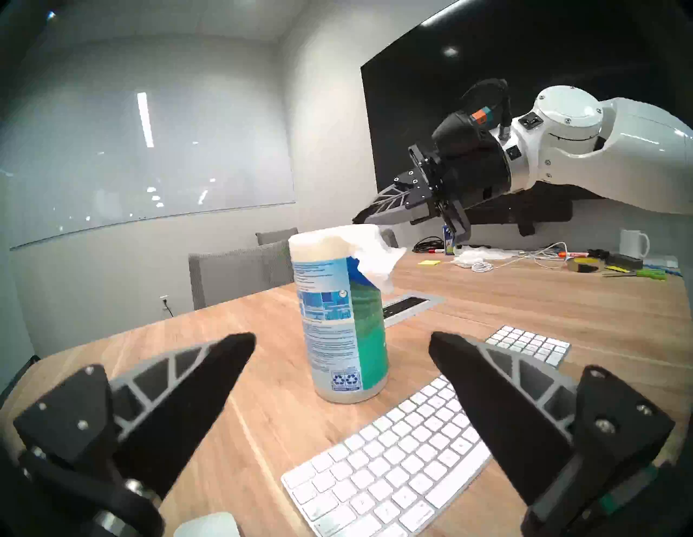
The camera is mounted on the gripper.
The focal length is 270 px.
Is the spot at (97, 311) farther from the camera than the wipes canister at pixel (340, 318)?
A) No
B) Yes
B

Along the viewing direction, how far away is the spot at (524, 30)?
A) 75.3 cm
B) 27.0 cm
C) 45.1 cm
A

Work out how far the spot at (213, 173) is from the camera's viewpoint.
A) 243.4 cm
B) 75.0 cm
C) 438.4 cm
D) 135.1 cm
A

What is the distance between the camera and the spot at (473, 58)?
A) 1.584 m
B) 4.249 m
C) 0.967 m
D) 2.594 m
C

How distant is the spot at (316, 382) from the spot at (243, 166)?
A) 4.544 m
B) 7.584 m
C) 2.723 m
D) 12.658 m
C

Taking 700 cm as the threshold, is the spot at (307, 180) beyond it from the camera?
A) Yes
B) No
B

